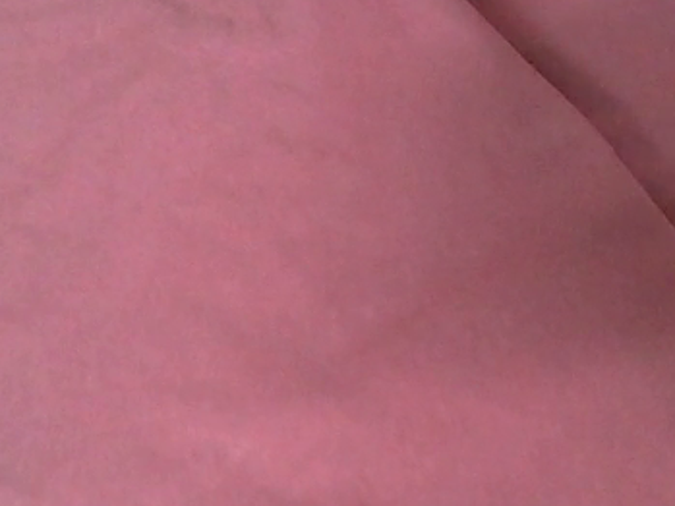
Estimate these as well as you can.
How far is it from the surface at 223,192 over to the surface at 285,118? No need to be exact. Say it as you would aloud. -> three centimetres
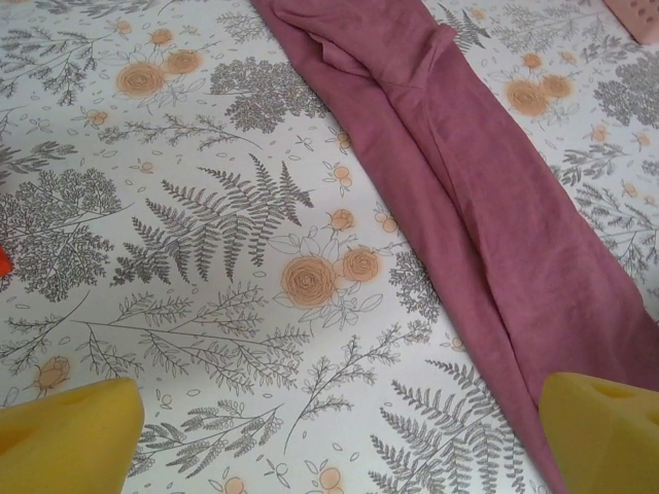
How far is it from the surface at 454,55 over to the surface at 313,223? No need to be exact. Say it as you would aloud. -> twenty-two centimetres
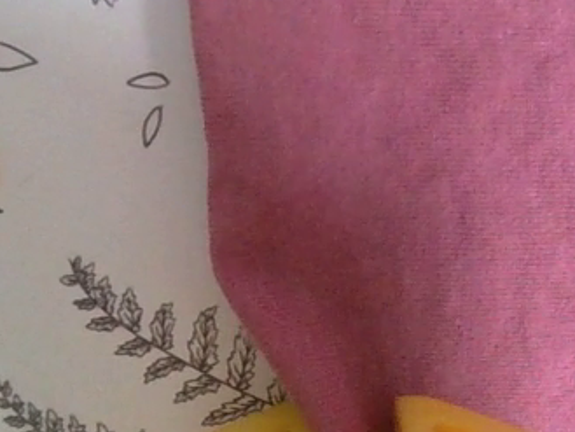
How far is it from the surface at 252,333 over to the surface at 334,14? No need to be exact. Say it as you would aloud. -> four centimetres
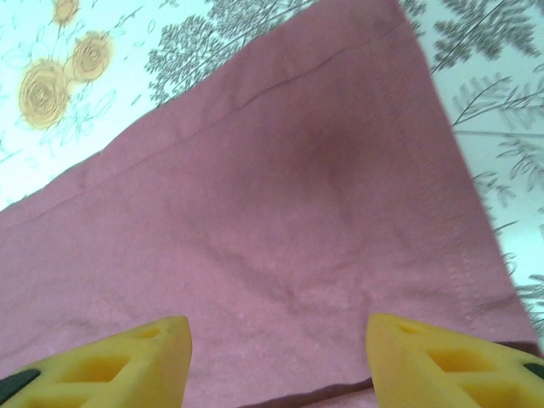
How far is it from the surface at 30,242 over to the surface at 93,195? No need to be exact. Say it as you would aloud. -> six centimetres
